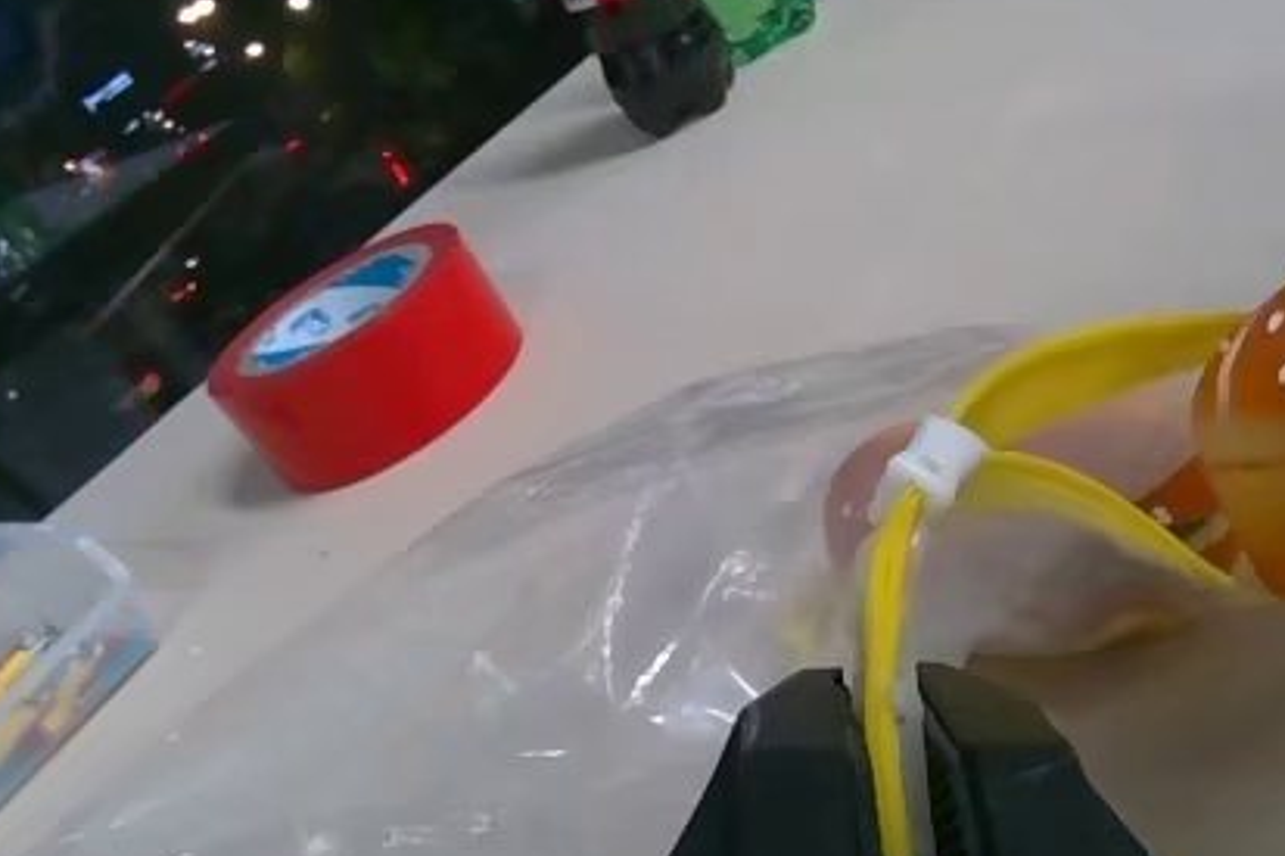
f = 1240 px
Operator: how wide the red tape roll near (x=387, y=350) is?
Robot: approx. 10.1 centimetres
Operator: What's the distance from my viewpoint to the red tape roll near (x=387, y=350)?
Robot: approx. 40.9 centimetres
